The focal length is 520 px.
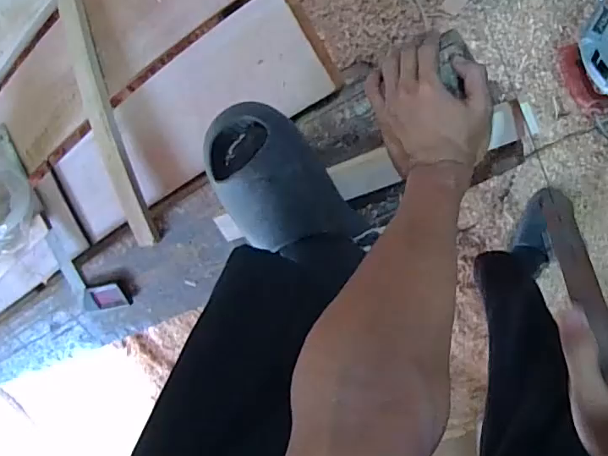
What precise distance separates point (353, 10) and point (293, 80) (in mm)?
465

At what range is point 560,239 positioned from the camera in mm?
306

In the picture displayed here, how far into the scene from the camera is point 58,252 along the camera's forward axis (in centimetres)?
75.7

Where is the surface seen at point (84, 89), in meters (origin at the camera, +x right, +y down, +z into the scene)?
(-0.276, -0.149, 0.578)

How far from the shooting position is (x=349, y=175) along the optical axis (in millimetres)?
501

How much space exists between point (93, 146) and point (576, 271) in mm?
571

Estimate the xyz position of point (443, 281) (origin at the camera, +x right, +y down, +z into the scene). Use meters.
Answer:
(0.084, 0.033, 0.312)

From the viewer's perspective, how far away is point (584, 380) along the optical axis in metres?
0.26

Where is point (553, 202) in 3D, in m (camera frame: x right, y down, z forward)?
(0.164, -0.015, 0.318)

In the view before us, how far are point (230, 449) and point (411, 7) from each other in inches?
32.43

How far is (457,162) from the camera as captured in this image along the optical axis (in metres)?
0.42

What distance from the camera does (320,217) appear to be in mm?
475

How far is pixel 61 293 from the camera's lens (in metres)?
0.83

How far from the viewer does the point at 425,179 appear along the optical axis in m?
0.40

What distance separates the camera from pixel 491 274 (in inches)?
33.75
